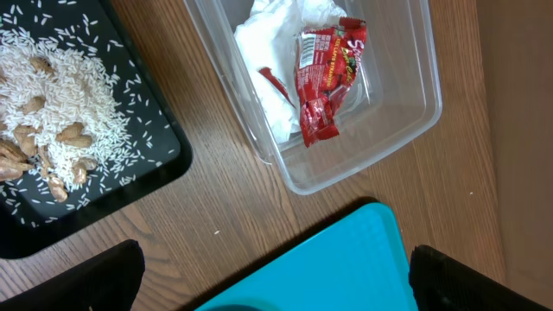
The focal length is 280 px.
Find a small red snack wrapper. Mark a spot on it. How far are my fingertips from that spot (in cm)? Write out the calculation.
Where the fingertips would meet: at (275, 255), depth ~ 9.5 cm
Small red snack wrapper: at (331, 47), depth ~ 26.7 cm
Forward = object depth - fingertip depth = 26.7 - 9.5 = 17.2 cm
Right of the fingertips ~ 5.2 cm
Down from the fingertips ~ -13.8 cm
Straight-line distance = sqrt(forward**2 + right**2 + down**2) = sqrt(17.2**2 + 5.2**2 + (-13.8)**2) = 22.7 cm
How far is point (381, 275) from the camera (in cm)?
45.9
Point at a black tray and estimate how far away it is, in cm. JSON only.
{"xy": [58, 220], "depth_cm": 27.5}
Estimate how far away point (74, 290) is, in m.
0.064
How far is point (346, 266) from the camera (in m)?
0.428
